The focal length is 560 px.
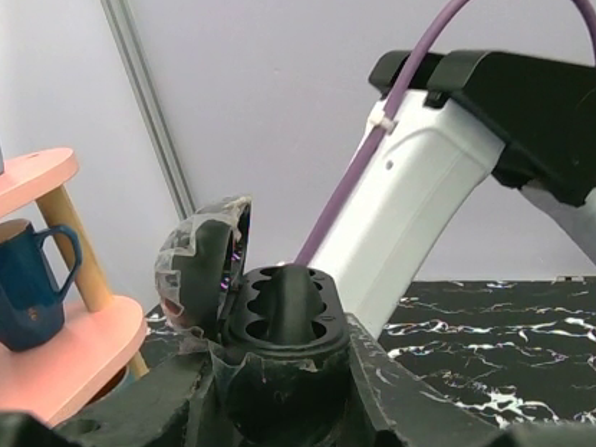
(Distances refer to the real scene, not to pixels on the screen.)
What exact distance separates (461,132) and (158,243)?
819 mm

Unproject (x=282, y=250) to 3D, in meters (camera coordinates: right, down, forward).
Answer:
(-0.029, 0.051, 1.031)

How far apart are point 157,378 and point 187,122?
3.062 feet

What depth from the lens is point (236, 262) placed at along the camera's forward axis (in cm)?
11.2

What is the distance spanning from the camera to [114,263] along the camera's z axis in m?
0.931

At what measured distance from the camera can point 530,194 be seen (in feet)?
1.177

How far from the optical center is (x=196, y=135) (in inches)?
39.18

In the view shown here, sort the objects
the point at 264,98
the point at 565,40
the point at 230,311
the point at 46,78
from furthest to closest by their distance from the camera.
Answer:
the point at 264,98
the point at 46,78
the point at 565,40
the point at 230,311

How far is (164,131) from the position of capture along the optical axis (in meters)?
1.007

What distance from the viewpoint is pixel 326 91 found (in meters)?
0.861

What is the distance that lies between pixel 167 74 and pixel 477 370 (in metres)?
0.684

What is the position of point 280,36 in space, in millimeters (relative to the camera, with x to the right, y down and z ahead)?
(-26, -279, 853)

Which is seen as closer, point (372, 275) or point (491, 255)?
point (372, 275)

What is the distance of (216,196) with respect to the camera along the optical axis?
1036 millimetres

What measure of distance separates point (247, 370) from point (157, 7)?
0.920 meters

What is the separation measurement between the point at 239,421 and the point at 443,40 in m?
0.750

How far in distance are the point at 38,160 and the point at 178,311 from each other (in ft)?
1.506

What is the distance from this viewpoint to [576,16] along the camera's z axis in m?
0.691

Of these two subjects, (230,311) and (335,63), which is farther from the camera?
(335,63)

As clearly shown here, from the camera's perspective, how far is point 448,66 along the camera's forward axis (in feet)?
0.901

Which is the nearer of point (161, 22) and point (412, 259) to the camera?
point (412, 259)

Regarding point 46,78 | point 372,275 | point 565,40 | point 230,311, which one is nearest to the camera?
point 230,311

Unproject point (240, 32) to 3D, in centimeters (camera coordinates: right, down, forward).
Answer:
(-8.9, -29.3, 87.6)
